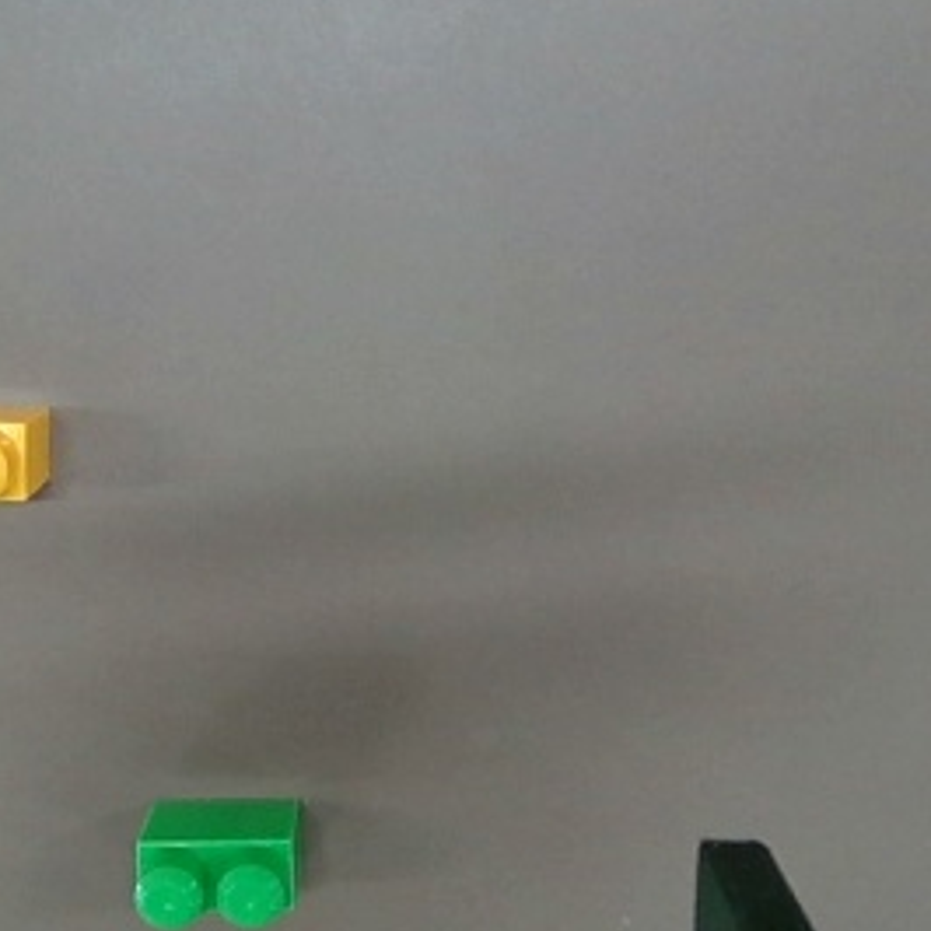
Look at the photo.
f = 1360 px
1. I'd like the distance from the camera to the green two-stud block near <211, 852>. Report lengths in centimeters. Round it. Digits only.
54
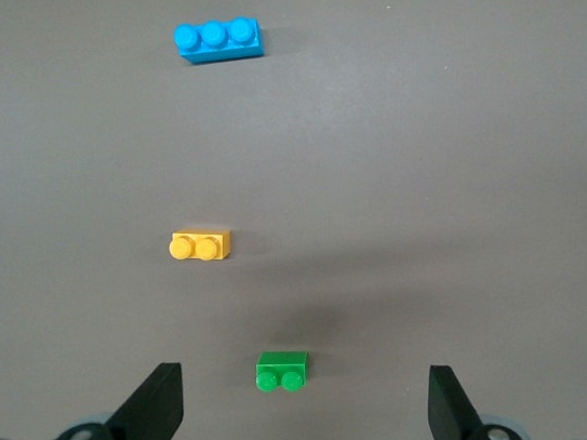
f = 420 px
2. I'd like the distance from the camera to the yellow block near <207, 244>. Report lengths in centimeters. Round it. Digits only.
51
